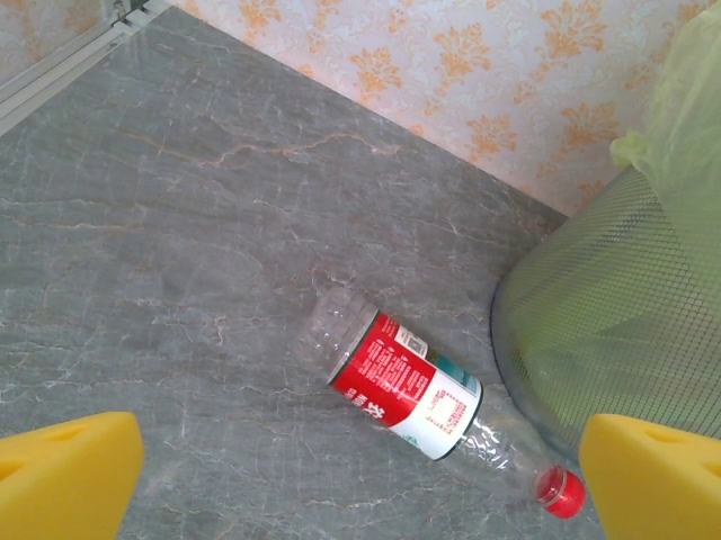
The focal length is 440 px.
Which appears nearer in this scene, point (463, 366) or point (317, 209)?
point (463, 366)

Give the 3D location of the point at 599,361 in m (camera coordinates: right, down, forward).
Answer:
(0.165, 0.061, 0.296)

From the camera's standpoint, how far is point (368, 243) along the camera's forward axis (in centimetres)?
40.3

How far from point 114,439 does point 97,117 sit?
38.1 centimetres

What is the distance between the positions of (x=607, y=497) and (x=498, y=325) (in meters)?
0.309

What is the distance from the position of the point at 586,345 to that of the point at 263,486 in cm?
23.7

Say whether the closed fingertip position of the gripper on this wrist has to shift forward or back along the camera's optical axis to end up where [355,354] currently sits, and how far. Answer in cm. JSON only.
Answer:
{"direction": "forward", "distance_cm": 19.5}

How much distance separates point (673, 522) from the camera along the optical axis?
0.070 m

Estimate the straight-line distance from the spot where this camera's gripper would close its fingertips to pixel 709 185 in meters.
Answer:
0.201

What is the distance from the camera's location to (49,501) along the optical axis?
0.218 ft

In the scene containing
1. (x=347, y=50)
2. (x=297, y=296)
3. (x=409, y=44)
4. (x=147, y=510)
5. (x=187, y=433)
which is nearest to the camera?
(x=147, y=510)

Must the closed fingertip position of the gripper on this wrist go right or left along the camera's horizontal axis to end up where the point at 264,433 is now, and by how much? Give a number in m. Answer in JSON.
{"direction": "left", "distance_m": 0.063}

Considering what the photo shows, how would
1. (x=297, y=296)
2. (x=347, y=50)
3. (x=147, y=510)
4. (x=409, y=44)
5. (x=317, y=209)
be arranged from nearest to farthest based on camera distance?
(x=147, y=510)
(x=297, y=296)
(x=317, y=209)
(x=409, y=44)
(x=347, y=50)

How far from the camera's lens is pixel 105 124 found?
37.7 cm

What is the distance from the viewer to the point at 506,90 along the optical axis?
43.4 centimetres

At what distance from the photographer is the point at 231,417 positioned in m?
0.300

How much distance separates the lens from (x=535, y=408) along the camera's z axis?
0.356 m

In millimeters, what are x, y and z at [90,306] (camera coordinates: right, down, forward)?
(-183, 25, 305)

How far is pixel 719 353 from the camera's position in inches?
9.00

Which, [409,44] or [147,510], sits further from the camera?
[409,44]

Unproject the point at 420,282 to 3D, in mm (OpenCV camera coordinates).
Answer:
(59, 11, 400)

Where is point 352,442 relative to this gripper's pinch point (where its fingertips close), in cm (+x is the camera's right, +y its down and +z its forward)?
(-0.3, 8.8, 22.3)

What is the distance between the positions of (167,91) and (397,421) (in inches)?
14.16

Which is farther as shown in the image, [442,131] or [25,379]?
[442,131]

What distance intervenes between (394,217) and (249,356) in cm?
19.3

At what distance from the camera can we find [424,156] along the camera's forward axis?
18.93 inches

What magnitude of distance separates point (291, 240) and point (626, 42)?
327 mm
